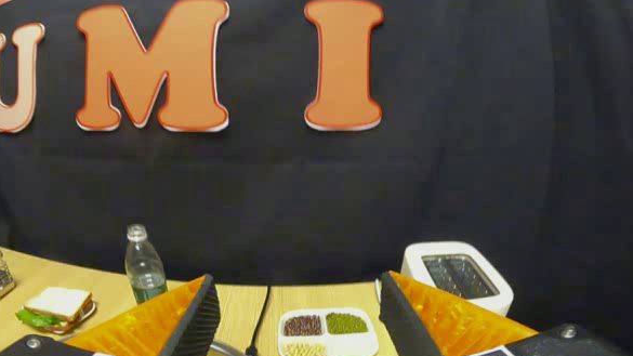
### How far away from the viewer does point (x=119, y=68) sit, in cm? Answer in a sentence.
The distance between the lens and point (x=119, y=68) is 60.7 centimeters.

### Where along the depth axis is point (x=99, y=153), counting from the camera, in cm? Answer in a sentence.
Point (x=99, y=153) has a depth from the camera of 65.4 centimeters.

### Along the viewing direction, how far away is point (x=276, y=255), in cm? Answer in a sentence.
The range from the camera to point (x=276, y=255) is 74.5 centimeters.

